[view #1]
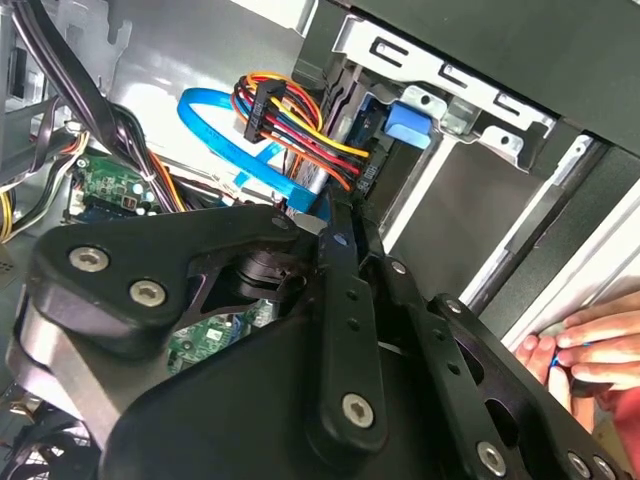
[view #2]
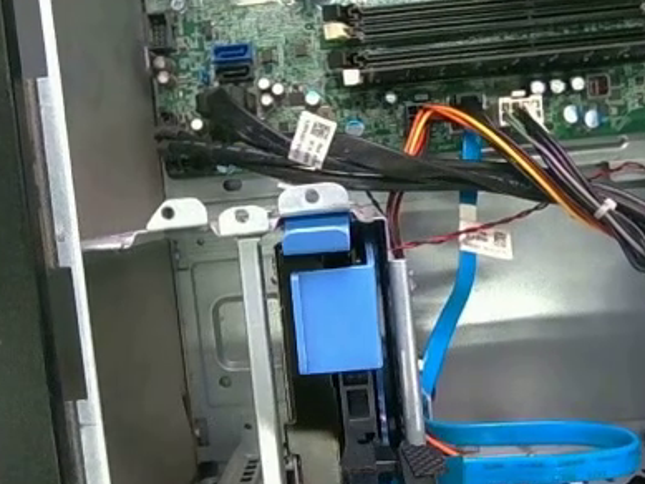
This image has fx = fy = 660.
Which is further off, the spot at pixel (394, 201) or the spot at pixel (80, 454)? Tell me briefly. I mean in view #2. the spot at pixel (394, 201)
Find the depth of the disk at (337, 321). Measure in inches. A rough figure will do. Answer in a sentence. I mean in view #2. It's roughly 7 in from the lens.
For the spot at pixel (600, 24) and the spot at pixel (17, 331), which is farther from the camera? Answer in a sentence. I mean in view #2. The farther one is the spot at pixel (600, 24).
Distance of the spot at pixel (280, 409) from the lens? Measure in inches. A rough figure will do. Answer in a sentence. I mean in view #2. I'd say 7 in.
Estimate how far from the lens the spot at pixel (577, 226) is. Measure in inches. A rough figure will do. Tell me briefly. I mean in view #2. About 13 in.
